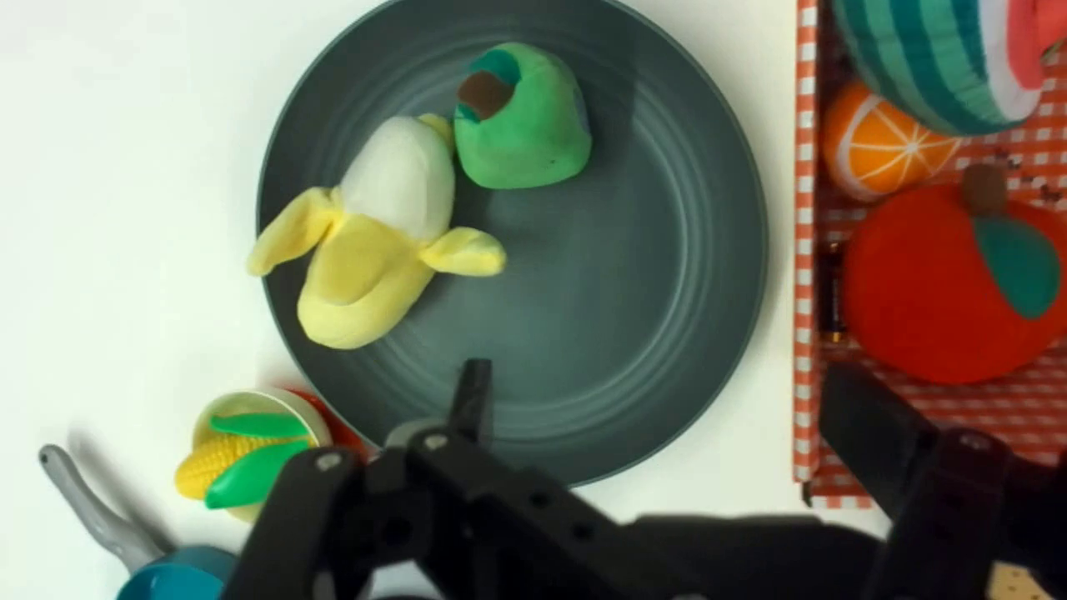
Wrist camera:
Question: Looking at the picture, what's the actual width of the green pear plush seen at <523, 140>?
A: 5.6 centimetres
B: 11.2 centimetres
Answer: A: 5.6 centimetres

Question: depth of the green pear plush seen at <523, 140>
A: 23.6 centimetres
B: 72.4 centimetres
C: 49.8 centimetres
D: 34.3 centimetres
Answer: A: 23.6 centimetres

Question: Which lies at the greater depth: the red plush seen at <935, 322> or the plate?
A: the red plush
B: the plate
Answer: B: the plate

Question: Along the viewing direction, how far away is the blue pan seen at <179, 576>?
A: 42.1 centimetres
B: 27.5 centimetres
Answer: A: 42.1 centimetres

